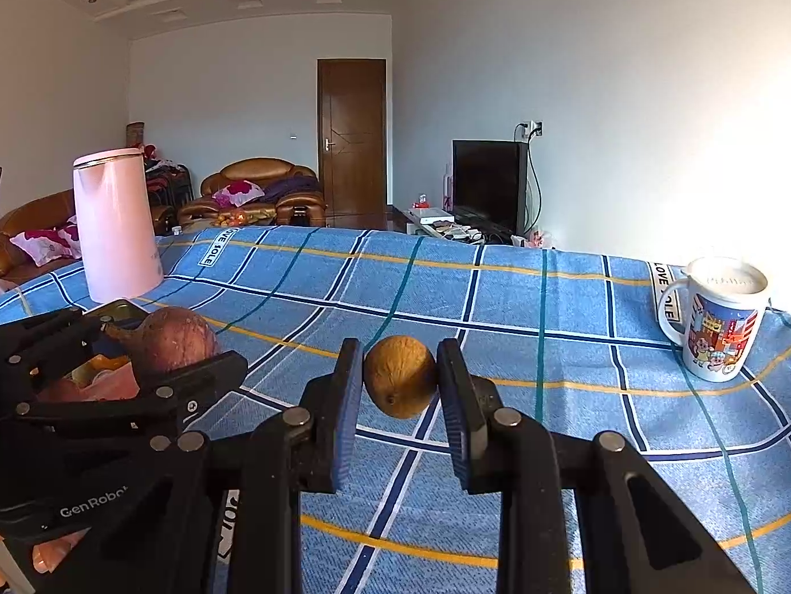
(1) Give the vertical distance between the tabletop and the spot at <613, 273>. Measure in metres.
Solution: It's 0.044 meters up.
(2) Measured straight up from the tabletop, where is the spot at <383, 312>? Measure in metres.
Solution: It's 0.000 meters up.
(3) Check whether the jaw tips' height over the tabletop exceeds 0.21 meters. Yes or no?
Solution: No.
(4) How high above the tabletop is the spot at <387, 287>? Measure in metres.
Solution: Its height is 0.017 meters.
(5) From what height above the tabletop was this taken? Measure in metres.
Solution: The camera is at 0.185 meters.
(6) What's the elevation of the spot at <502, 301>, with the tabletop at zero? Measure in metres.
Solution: It's 0.016 meters up.
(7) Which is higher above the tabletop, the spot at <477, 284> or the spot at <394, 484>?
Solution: The spot at <477, 284> is higher.
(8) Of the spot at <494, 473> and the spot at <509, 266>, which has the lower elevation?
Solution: It's the spot at <509, 266>.
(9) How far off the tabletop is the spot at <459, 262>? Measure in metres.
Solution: It's 0.039 meters up.
